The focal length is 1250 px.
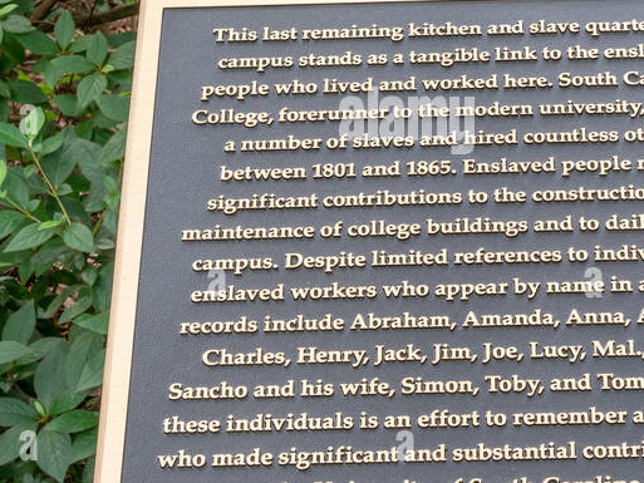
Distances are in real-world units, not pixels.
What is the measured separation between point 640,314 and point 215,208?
83cm

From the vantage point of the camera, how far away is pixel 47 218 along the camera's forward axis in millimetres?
2975

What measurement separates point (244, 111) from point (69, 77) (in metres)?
0.92

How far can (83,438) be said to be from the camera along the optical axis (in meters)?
3.03

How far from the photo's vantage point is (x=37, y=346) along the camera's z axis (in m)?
3.00

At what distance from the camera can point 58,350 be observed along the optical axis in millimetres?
2991

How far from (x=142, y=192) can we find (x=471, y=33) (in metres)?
0.73

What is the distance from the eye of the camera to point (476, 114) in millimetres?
2467

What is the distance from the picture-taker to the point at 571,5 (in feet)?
8.25

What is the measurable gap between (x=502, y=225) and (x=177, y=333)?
64cm

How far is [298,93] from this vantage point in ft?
8.23

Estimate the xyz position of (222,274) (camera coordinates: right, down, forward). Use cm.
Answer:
(-19, 6, 239)

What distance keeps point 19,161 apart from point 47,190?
14.9 inches

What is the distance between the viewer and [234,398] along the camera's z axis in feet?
7.53

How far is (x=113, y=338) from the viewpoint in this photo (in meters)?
2.32

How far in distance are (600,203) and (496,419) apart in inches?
18.7

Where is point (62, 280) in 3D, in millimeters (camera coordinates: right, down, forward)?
(-667, 98, 3283)

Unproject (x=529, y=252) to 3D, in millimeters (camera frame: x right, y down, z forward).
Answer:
(392, 21, 2350)
